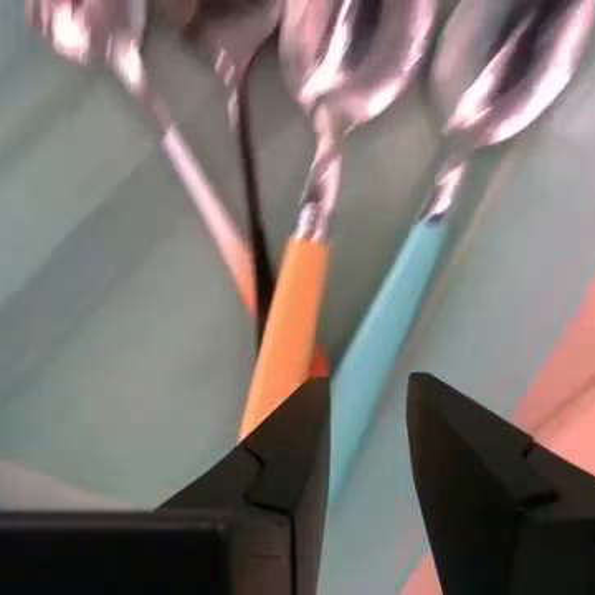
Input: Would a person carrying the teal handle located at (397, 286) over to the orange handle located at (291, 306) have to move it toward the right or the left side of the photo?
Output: left
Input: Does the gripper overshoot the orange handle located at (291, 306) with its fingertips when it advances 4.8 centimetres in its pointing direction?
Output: Nope.
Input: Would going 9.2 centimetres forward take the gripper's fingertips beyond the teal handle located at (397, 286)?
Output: Yep.
